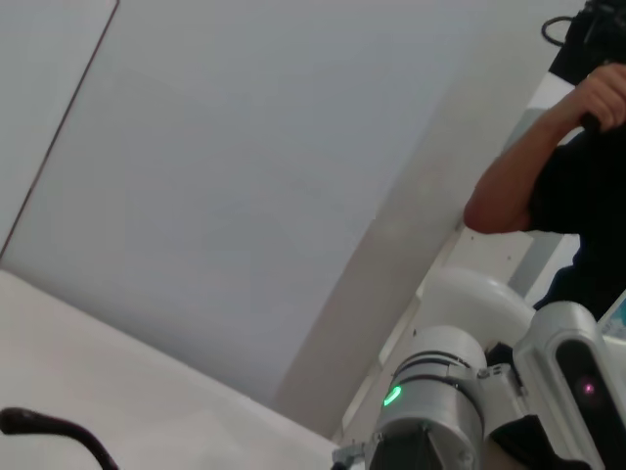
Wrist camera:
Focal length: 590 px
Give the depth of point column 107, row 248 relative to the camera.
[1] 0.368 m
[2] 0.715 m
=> 2
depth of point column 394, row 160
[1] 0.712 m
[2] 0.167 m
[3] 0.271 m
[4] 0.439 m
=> 1
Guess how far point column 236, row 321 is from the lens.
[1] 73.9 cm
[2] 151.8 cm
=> 1
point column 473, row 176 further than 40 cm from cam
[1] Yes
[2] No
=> 1
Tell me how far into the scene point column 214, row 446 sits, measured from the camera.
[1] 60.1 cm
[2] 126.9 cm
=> 1
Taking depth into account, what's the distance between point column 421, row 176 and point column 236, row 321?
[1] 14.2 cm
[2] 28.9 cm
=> 2
